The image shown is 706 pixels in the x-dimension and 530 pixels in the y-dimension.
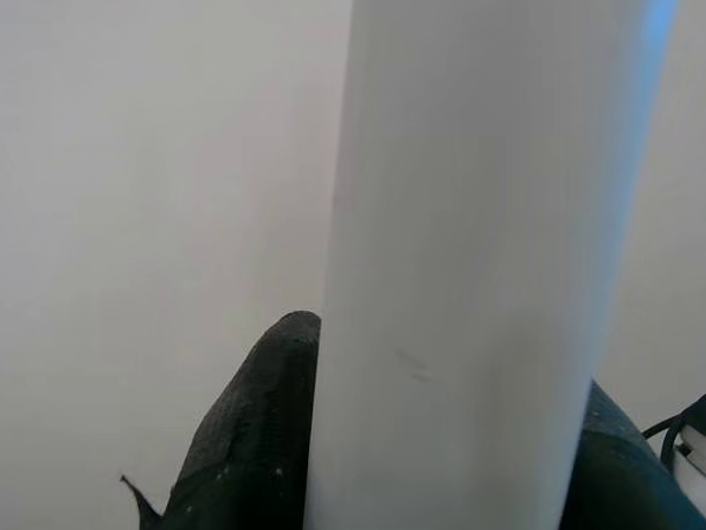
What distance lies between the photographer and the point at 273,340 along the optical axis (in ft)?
0.265

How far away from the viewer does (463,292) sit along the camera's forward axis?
6.1 cm

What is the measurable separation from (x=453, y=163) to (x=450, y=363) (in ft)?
0.084

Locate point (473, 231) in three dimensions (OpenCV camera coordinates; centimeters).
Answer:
(1.5, -0.4, 6.0)

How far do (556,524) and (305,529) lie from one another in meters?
0.034

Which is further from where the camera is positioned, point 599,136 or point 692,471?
point 692,471

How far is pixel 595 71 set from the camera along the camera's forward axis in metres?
0.056

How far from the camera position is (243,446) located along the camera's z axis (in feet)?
0.198

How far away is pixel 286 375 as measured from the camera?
0.071 m

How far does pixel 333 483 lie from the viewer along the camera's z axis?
0.061m

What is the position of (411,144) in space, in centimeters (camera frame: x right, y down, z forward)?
(0.7, -1.5, 6.0)

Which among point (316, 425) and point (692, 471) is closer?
point (316, 425)

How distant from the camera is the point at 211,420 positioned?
6.8 cm

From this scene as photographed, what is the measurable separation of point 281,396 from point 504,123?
0.046 meters

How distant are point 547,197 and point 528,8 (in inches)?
0.84

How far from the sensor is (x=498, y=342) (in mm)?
62

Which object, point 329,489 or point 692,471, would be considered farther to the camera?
point 692,471
